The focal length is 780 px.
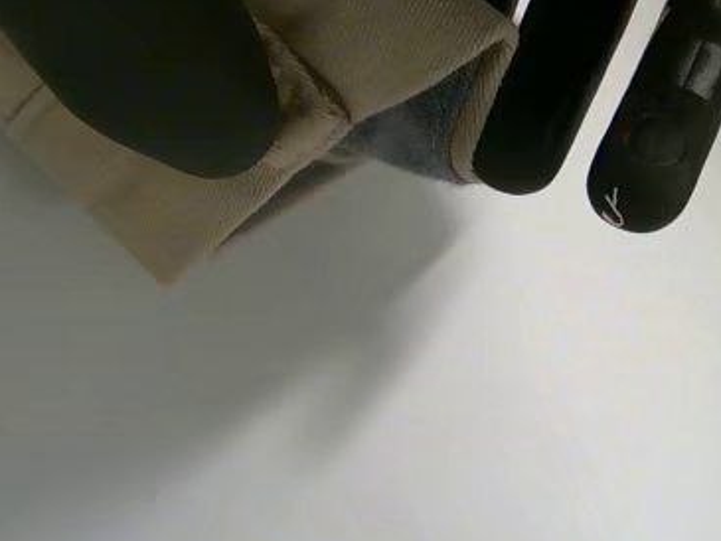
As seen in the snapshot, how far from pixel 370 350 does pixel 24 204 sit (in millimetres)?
92

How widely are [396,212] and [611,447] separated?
0.12m

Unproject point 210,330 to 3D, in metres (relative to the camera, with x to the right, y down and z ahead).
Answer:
(-0.033, 0.013, 0.178)

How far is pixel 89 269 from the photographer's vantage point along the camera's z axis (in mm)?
165

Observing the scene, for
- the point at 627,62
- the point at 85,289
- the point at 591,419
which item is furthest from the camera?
the point at 627,62

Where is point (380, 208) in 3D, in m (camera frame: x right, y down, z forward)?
(0.006, -0.019, 0.231)

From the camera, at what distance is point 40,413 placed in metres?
0.15

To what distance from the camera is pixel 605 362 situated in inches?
11.25

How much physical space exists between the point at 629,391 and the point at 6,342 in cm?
22.0

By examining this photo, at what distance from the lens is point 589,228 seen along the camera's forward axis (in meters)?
0.32

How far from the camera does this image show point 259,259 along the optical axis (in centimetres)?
19.3

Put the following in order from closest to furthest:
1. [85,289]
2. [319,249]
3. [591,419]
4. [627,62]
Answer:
1. [85,289]
2. [319,249]
3. [591,419]
4. [627,62]

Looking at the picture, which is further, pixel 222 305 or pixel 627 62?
pixel 627 62

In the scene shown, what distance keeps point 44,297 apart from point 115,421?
28 millimetres

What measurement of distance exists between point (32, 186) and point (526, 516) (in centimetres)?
16.0

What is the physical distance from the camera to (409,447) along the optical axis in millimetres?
206

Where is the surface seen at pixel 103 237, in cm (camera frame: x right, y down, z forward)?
(-5.5, -0.7, 16.9)

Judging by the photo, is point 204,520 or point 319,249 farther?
point 319,249

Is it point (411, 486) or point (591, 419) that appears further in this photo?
point (591, 419)

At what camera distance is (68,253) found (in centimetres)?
16.3

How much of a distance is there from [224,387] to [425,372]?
0.07 meters

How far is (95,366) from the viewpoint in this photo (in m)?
0.16

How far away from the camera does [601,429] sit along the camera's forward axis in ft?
0.88
